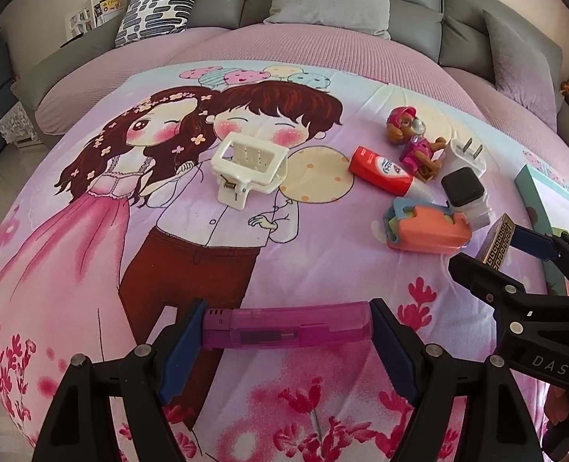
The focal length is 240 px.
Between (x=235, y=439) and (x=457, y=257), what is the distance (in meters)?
0.161

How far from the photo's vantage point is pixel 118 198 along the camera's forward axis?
170 mm

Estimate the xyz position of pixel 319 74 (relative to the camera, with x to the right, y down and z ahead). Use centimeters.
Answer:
(5.0, -23.0, 30.1)

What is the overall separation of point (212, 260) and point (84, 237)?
116 millimetres

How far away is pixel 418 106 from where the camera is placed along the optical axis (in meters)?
0.270

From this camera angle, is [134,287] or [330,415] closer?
[330,415]

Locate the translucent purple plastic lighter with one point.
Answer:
(287,326)

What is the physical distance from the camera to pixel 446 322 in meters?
0.126

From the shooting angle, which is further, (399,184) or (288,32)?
(288,32)

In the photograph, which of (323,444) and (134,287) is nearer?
(323,444)

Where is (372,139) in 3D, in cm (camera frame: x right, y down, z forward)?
(8.5, -9.0, 21.5)

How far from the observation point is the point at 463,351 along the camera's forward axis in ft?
0.374

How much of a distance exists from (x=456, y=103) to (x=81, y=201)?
0.612 m

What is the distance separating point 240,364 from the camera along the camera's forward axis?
0.374 feet

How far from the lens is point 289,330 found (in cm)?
10.0

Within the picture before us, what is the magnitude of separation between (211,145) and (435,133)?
25.4 centimetres

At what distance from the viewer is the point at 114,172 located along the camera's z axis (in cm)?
18.7

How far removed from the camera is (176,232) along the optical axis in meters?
0.155
